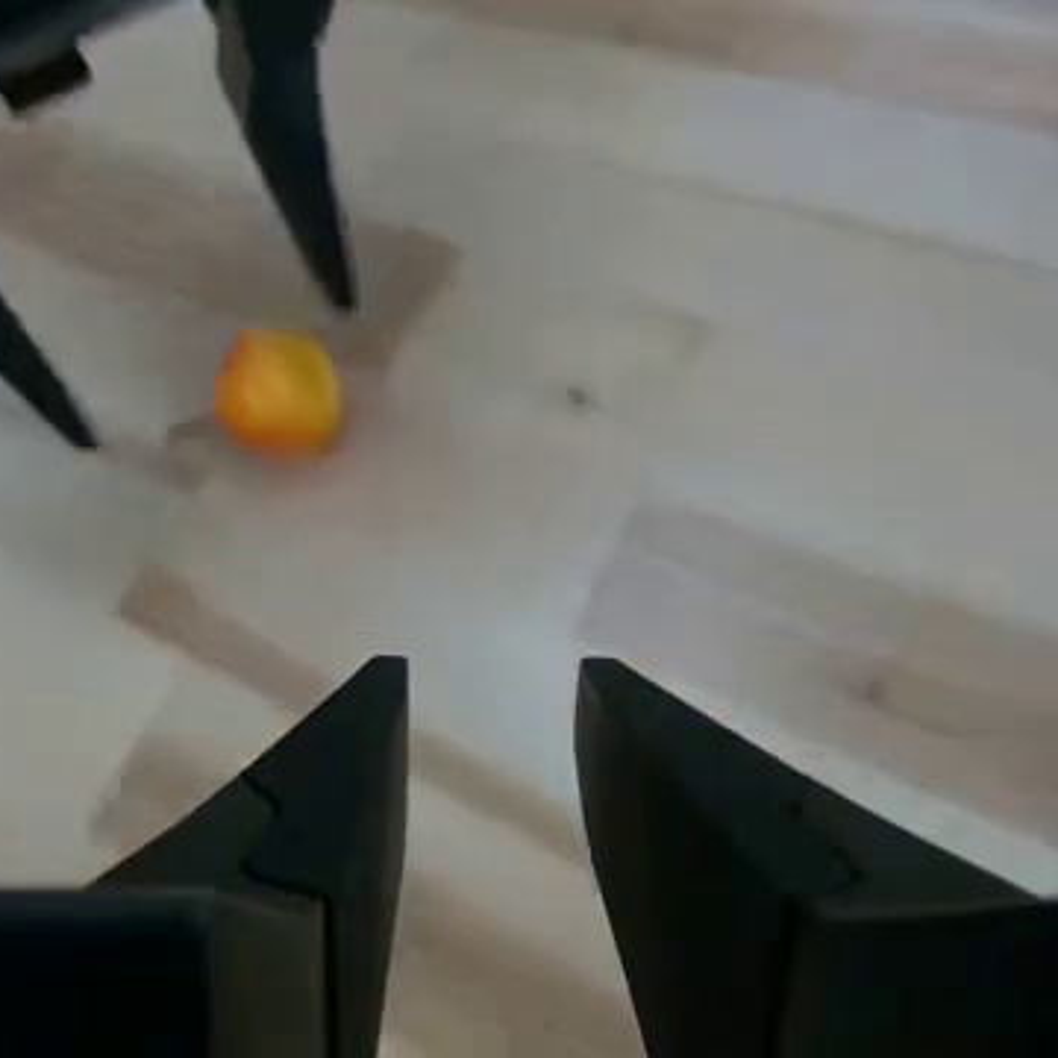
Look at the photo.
In this picture, how far from the camera is the orange fruit?
A) 102.8 cm
B) 47.7 cm
C) 22.1 cm
Answer: C
Judging by the image, how wide do you think the orange fruit is?
A) 6.3 cm
B) 3.0 cm
C) 1.4 cm
Answer: B
